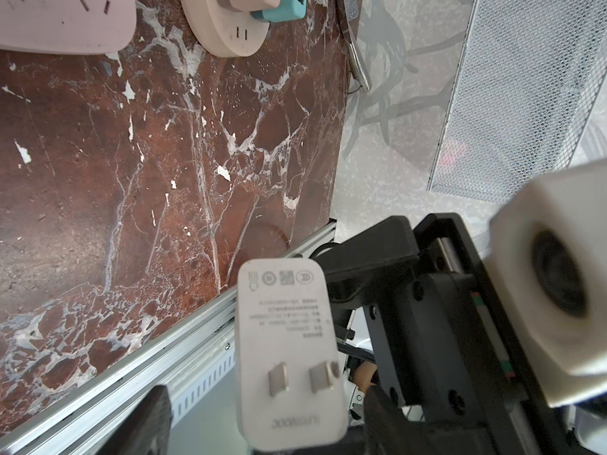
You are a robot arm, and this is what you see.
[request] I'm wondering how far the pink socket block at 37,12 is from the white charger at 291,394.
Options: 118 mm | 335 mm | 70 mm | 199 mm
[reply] 199 mm
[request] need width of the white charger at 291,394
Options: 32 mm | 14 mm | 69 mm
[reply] 32 mm
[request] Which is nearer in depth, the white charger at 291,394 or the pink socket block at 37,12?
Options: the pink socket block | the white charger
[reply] the white charger
